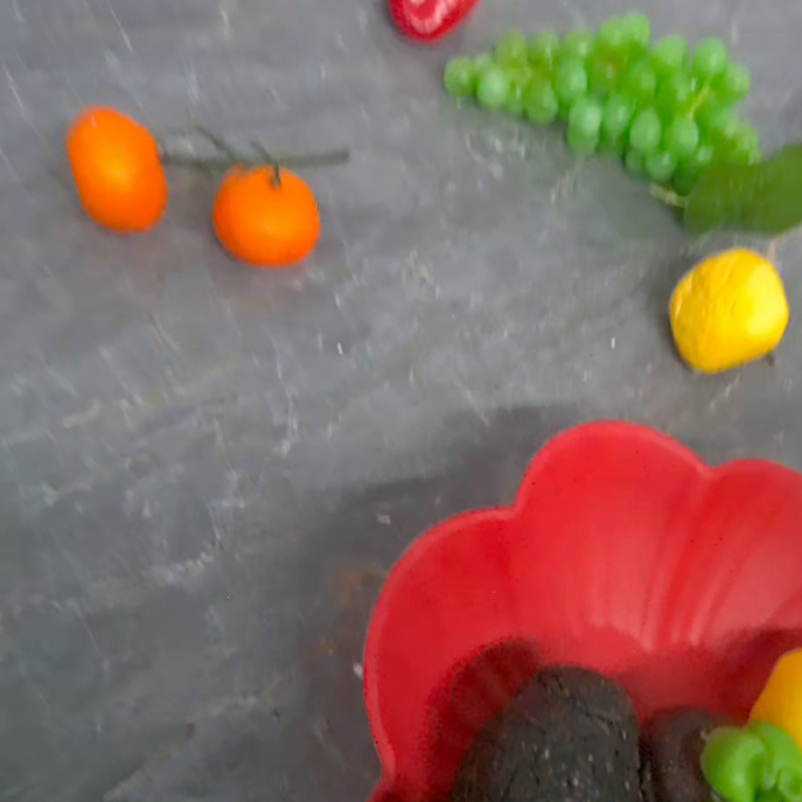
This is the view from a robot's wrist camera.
Q1. Which is nearer to bumping into the top border of the picture: the dark avocado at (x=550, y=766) or the lemon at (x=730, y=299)?
A1. the lemon

Q2. If the image is rotated 180 degrees, which side of the lemon does the dark avocado end up on: right or left?
A2. right

Q3. In a depth map where nearer surfaces are rendered brighter, which of the dark avocado or the lemon would appear brighter?
A3. the dark avocado

Q4. Is the lemon less or more of a hazard to an arm working on the right side of the view than to one on the left?
A4. more

Q5. Would an on-camera flash light the lemon more strongly than the dark avocado?
A5. no

Q6. If your eyes travel up the frame, which of the dark avocado or the lemon is the final one they meet?
A6. the lemon

